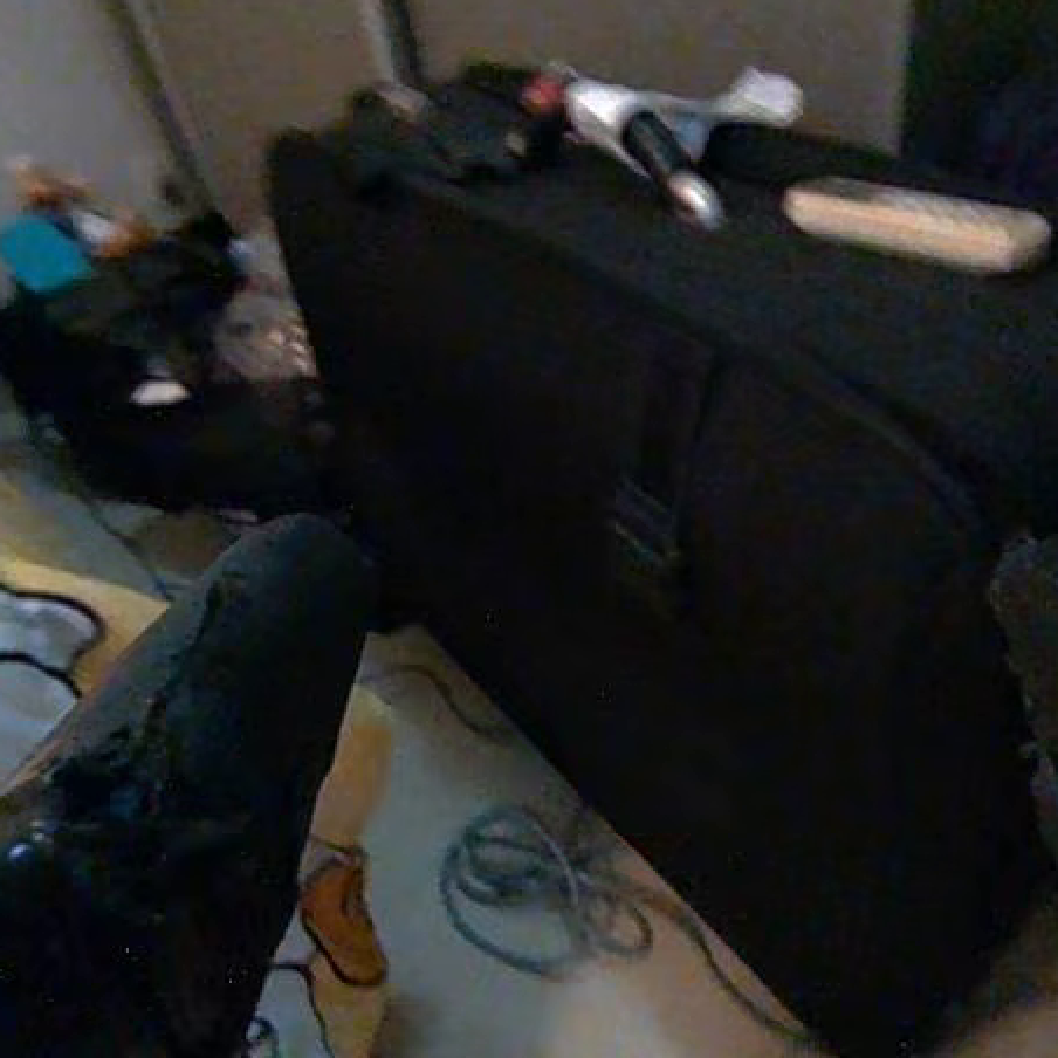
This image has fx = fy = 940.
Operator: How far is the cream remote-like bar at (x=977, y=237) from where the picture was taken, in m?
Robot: 0.435 m
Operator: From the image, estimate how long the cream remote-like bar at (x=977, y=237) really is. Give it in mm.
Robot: 133 mm
